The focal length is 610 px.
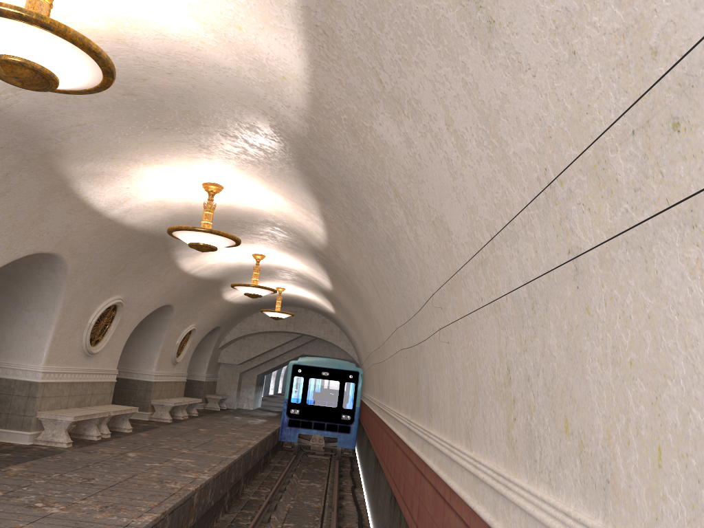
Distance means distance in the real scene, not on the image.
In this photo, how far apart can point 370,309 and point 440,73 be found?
7.49 m

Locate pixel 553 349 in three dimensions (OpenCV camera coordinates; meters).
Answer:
(0.68, 0.29, 2.05)

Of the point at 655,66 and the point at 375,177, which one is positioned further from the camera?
the point at 375,177

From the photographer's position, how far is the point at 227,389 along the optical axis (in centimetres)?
2369

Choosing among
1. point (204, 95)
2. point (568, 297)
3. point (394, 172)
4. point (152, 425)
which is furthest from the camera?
point (152, 425)

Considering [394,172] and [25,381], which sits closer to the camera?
[394,172]

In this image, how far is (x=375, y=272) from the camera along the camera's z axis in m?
7.10

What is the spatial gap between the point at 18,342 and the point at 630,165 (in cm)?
1056

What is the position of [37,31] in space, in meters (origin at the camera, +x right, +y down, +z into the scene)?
(-1.73, -1.28, 3.35)

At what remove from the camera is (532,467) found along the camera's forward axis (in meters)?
2.29

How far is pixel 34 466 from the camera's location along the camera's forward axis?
795 centimetres

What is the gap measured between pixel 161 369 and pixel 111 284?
19.2ft

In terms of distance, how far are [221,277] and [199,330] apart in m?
3.95

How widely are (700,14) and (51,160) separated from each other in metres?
7.05

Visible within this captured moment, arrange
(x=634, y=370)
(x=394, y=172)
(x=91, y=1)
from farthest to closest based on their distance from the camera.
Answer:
1. (x=91, y=1)
2. (x=394, y=172)
3. (x=634, y=370)

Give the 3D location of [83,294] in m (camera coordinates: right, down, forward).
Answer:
(-4.56, 0.52, 10.35)

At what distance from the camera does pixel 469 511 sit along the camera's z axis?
3268 millimetres

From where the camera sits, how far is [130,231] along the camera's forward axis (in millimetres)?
9782

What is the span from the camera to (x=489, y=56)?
200cm

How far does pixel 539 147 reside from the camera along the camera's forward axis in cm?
188

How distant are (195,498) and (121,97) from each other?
16.3 ft

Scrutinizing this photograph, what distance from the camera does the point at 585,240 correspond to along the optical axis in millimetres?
1706
